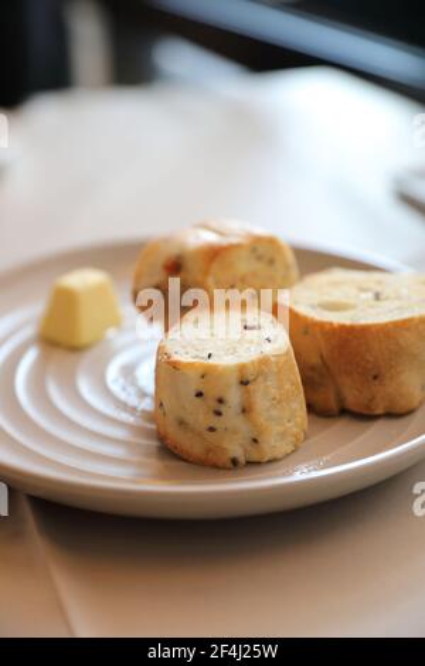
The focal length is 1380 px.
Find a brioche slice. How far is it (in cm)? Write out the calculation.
Pixel: (216, 260)
Edge pixels: (138, 261), (293, 257)
Span in the image = √((293 − 138)² + (261 − 257)²) = 155 px
Real span ≈ 6.3 cm
Depth = focal length × real span / span in the image = 1380 × 6.3 / 155 = 56.1 cm
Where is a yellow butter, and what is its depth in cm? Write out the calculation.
Pixel: (80, 309)
Edge pixels: (53, 342), (108, 275)
Span in the image = √((108 − 53)² + (342 − 275)²) = 87 px
Real span ≈ 3.7 cm
Depth = focal length × real span / span in the image = 1380 × 3.7 / 87 = 58.7 cm
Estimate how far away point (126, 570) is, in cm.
46.0
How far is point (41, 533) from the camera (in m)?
0.474
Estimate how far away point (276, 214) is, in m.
0.787
